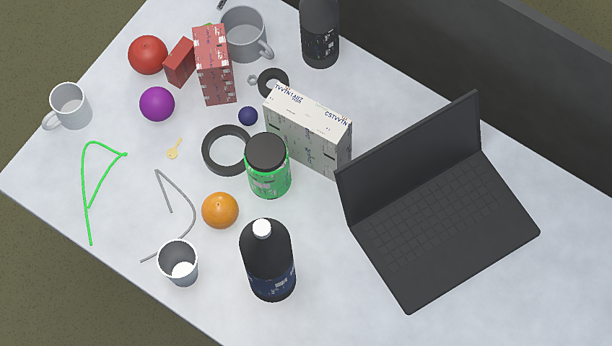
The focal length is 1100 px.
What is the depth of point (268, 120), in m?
2.06
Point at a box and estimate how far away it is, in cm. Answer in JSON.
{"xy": [309, 130], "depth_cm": 198.3}
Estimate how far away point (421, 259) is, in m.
2.08
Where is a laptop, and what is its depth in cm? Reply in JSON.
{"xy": [432, 206], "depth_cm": 211.3}
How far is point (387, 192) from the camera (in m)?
2.08
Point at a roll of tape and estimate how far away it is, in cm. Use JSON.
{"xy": [268, 76], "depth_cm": 222.2}
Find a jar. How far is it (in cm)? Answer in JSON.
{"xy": [268, 165], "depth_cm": 200.2}
